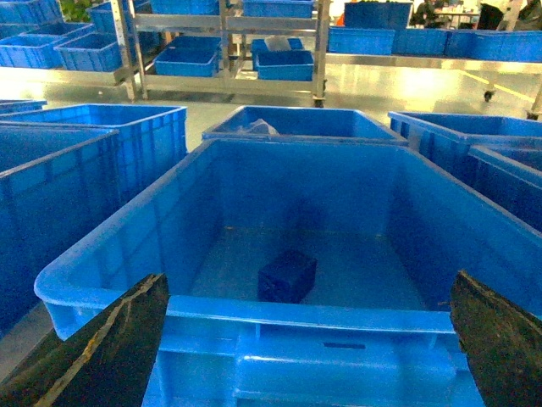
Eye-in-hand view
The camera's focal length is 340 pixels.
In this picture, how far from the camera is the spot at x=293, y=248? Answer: 54.2 centimetres
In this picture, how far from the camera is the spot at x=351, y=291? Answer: 44.6 centimetres
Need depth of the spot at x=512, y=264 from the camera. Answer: 26.5 centimetres
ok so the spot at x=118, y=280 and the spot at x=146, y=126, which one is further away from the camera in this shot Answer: the spot at x=146, y=126
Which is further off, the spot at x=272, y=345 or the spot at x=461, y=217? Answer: the spot at x=461, y=217
